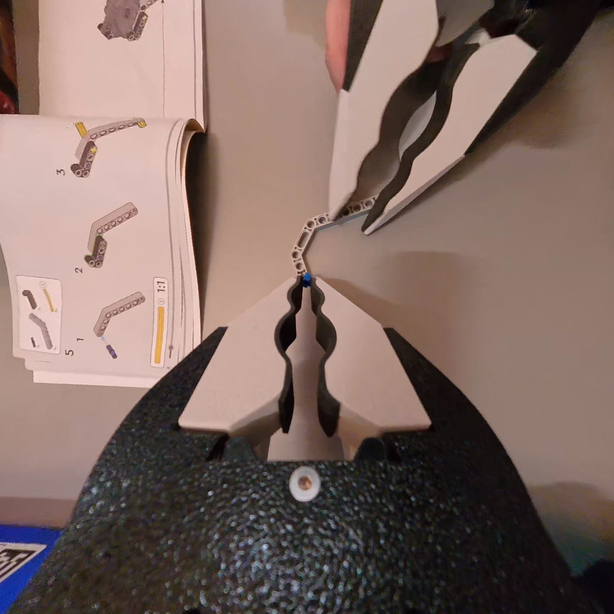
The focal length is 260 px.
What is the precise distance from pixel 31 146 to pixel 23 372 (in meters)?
0.16

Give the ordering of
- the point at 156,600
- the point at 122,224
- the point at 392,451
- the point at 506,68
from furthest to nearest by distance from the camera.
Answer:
the point at 122,224
the point at 506,68
the point at 392,451
the point at 156,600

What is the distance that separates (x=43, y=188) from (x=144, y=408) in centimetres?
18.5

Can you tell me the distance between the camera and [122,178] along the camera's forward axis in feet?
0.52

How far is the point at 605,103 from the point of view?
16.7 cm

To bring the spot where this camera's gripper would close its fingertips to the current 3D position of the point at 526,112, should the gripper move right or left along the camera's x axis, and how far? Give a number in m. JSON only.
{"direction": "right", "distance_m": 0.145}

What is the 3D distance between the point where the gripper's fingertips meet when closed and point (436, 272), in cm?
8.9

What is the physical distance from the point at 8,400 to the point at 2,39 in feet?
0.88

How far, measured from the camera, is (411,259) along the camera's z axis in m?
0.17

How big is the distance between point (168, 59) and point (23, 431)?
291 mm

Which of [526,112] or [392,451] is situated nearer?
[392,451]

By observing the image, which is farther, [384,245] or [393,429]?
[384,245]

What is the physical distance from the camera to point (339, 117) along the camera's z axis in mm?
126

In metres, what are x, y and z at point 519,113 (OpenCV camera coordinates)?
(0.141, -0.128, 0.170)

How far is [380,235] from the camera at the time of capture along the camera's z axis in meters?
0.17

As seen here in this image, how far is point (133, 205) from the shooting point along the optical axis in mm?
162

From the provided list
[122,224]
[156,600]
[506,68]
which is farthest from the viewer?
[122,224]

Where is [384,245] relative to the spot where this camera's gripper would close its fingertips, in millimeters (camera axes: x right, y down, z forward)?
(53, -27, 22)

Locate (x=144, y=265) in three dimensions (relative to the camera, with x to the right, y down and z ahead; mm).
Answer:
(-109, -28, 173)

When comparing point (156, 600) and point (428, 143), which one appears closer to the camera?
point (156, 600)

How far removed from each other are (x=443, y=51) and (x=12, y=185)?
287 mm

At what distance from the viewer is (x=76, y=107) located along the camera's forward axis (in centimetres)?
19.1

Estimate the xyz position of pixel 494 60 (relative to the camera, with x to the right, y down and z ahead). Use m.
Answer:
(0.079, -0.103, 0.108)

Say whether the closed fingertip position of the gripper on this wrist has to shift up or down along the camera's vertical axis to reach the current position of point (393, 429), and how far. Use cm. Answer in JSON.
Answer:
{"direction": "down", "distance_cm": 4.5}

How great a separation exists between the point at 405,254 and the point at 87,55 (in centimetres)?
27.7

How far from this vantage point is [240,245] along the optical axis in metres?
0.18

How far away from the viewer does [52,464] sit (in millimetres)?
186
